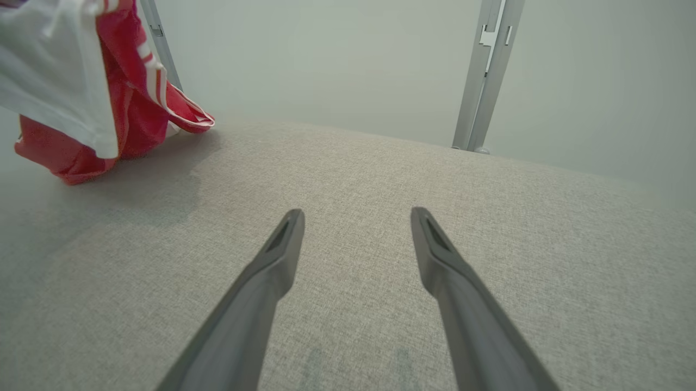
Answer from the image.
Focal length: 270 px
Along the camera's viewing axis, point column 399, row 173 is 11.9 in out.
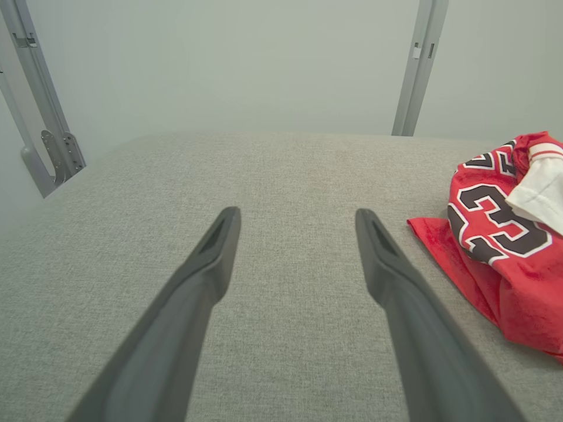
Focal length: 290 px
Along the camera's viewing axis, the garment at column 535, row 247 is 8.0 in out.
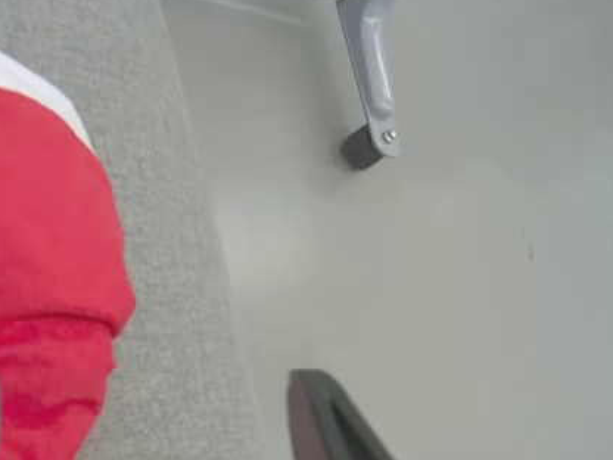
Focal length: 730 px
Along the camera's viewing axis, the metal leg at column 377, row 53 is 36.7 in out.
